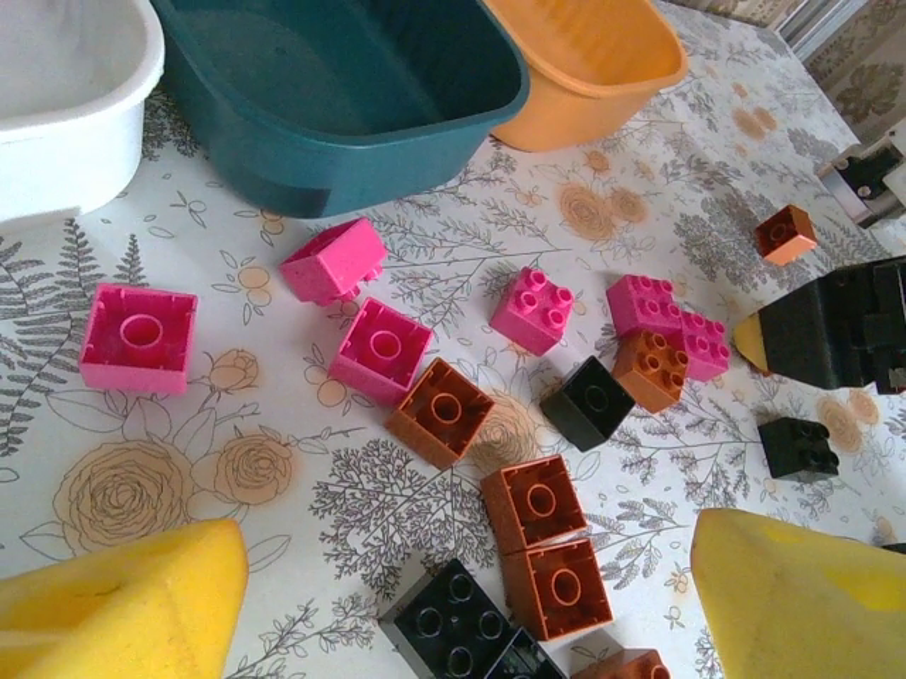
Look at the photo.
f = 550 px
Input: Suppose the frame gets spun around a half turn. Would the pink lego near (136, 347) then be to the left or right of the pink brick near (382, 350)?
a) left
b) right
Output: b
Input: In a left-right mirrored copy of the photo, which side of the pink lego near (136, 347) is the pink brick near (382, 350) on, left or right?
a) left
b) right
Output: a
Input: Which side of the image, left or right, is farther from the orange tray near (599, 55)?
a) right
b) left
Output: b
